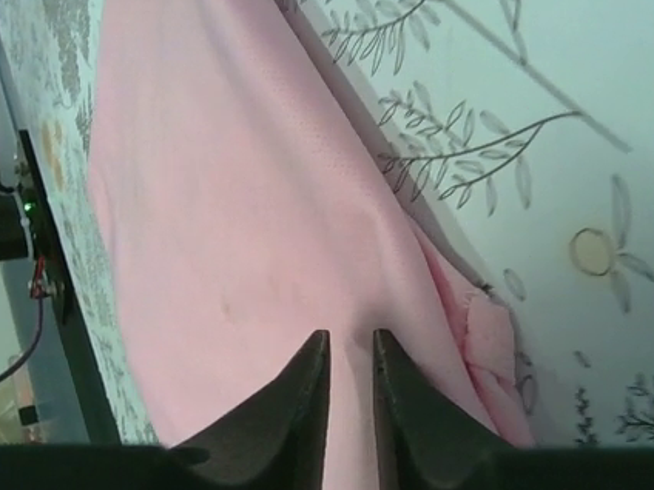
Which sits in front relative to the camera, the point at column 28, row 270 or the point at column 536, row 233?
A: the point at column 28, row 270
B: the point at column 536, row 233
B: the point at column 536, row 233
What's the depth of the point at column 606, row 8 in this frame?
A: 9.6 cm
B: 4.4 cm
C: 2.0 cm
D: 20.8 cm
A: 9.6 cm
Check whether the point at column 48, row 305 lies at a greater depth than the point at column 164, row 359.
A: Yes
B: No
A: Yes
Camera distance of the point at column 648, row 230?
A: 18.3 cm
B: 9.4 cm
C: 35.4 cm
B: 9.4 cm
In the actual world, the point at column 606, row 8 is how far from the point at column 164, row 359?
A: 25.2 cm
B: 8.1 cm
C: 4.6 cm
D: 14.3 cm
A: 25.2 cm
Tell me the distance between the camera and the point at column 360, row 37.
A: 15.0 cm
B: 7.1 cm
A: 15.0 cm
